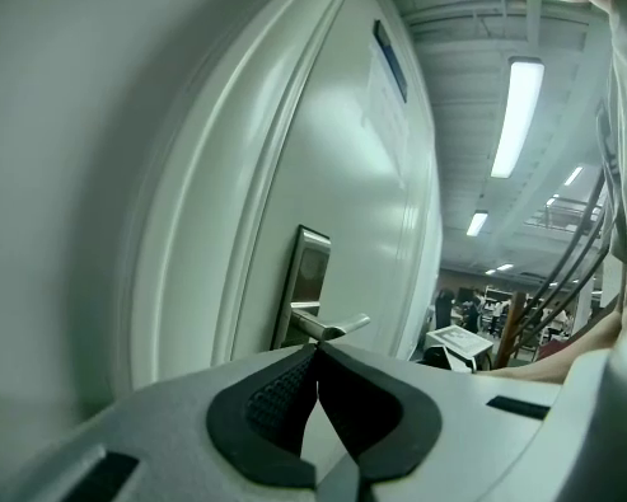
Of point <415, 153> and point <295, 176>, the more remote from the camera is point <415, 153>.
Point <160, 163> is at a depth of 9.7 centimetres.
The depth at point <338, 154> is 29.0 centimetres.
Between point <411, 240> and point <232, 254>, the lens is nearest to point <232, 254>.
Measured from the camera, point <284, 216> is 22.5 centimetres away.
